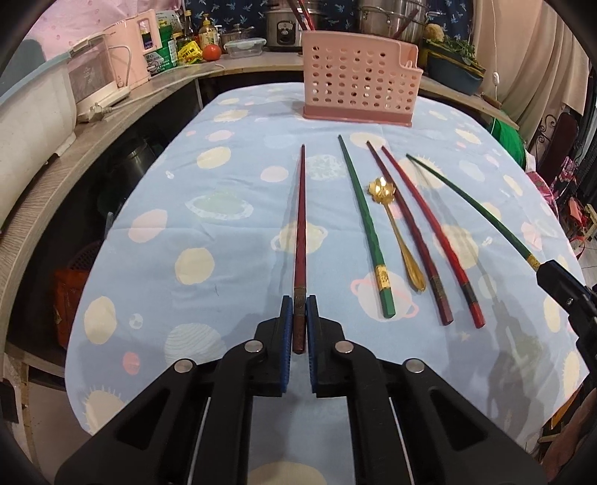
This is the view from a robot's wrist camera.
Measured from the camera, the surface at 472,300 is 14 cm away.
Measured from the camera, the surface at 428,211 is 20 cm away.
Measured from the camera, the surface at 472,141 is 32 cm away.
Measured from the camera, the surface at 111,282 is 16 cm away.
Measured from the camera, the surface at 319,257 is 18 cm away.
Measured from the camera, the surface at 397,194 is 22 cm away.
